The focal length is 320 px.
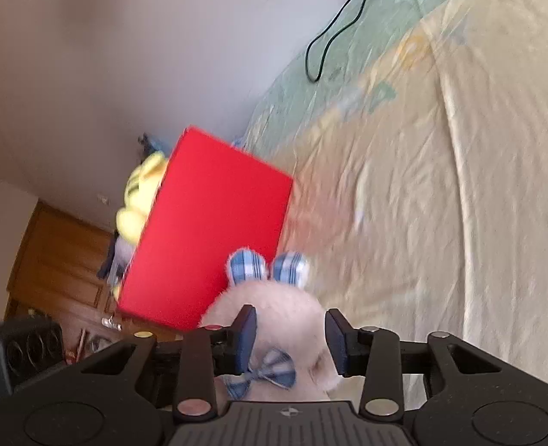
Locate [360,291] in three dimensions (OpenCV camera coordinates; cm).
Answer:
(4.7, 3.8, 16.9)

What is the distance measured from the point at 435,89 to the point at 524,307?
145 millimetres

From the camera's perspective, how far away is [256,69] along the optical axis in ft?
2.259

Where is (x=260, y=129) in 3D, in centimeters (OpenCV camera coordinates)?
(-2.7, -17.2, 57.3)

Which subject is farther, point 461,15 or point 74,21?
point 74,21

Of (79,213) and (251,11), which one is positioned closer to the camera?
(251,11)

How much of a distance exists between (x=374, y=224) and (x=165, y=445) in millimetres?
163

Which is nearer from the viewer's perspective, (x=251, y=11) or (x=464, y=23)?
(x=464, y=23)

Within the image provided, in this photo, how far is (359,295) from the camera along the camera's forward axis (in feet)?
0.555

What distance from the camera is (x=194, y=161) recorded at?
0.285 metres

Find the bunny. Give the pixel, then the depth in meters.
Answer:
(271, 322), 0.129 meters

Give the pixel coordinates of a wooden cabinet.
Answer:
(57,266)

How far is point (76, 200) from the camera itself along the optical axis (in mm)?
1972

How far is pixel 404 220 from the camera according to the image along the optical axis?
6.26 inches

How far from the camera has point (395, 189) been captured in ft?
0.577

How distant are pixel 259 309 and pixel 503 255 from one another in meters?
0.102

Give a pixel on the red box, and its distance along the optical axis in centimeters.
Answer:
[212, 236], 27.4 centimeters

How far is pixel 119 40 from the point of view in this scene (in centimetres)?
65.7

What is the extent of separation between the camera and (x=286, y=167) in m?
0.363

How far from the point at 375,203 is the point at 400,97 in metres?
0.084
